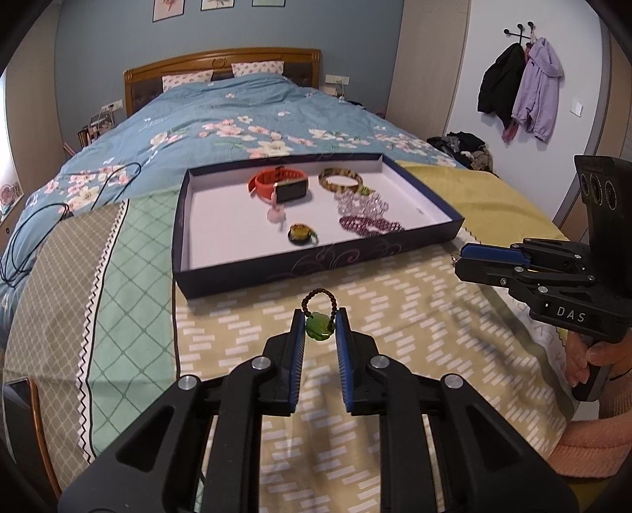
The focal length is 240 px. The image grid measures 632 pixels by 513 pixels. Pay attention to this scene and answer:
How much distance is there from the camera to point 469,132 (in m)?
1.478

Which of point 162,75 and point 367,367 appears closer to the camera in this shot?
point 367,367

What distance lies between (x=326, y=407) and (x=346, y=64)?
8.718 ft

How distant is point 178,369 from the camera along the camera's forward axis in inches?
5.09

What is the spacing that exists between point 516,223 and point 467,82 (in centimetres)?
183.4

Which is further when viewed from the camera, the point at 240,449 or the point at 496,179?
the point at 496,179

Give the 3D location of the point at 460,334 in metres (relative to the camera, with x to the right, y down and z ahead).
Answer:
(0.120, 0.068, 0.172)

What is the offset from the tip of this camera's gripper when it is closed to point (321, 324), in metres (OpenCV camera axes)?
(0.002, 0.002, -0.005)

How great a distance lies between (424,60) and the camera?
1582 millimetres

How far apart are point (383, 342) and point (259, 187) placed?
210 mm

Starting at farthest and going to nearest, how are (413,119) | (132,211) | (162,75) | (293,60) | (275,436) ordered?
(413,119), (293,60), (162,75), (132,211), (275,436)

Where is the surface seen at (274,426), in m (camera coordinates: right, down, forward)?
(-0.026, 0.101, 0.115)

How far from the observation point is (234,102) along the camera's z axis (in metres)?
1.102

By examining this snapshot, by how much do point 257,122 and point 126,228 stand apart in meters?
0.754

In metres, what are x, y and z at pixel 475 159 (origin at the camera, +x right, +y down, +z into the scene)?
(1.088, -0.660, 1.339)

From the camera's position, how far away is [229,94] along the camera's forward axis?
4.464 ft

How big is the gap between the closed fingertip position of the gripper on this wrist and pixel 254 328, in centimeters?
5.9

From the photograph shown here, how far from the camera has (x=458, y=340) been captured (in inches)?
6.59

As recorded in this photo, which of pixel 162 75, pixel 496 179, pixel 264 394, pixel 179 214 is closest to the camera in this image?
pixel 264 394

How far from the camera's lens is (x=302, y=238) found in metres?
0.228

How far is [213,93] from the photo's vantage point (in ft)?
4.382

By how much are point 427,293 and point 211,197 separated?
264 millimetres

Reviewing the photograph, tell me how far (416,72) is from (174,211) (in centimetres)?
253.0

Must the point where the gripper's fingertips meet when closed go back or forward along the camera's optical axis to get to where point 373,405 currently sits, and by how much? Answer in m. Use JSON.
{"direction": "back", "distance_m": 0.065}

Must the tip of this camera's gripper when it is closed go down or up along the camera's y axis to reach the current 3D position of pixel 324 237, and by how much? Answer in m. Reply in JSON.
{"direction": "up", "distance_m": 0.052}

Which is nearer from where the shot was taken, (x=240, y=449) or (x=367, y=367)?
(x=240, y=449)

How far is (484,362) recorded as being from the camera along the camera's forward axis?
15.2 centimetres
